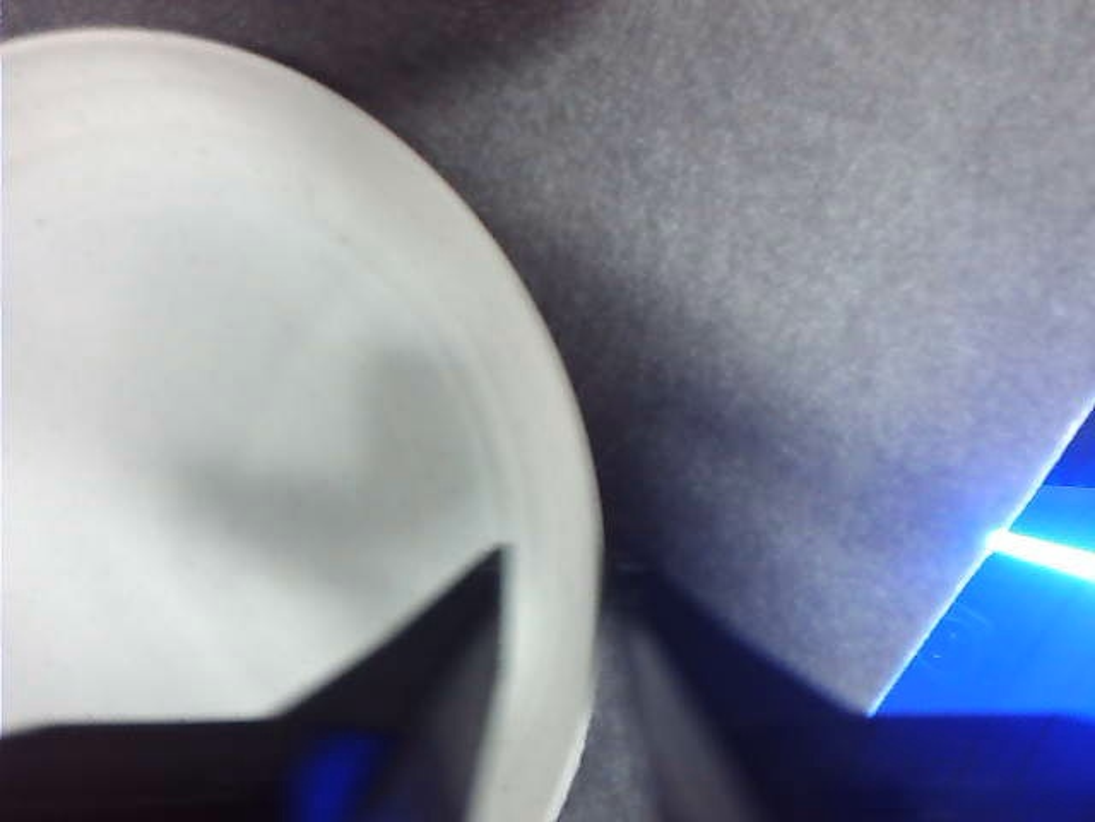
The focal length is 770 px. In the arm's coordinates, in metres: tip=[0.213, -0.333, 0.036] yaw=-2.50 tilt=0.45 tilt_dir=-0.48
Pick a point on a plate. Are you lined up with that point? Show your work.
Plate: at (223, 343)
Spot straight below the gripper: (569, 563)
Offset right in the picture ≈ -0.067 m
Offset up in the picture ≈ 0.042 m
Picture right, in the arm's axes = (cos(yaw), sin(yaw)) = (cos(-2.50), sin(-2.50)) = (-0.801, -0.598)
Picture up, in the arm's axes = (-sin(yaw), cos(yaw)) = (0.598, -0.801)
Move = offset right × picture right + offset up × picture up = -0.067 × (-0.801, -0.598) + 0.042 × (0.598, -0.801) = (0.079, 0.006) m
Target = tip + move = (0.213, -0.333) + (0.079, 0.006) = (0.292, -0.327) m
Length of the move = √(0.079² + 0.006²) = 0.079 m
Lined up (within 0.02 m)? 0.079 ≥ 0.02, so no
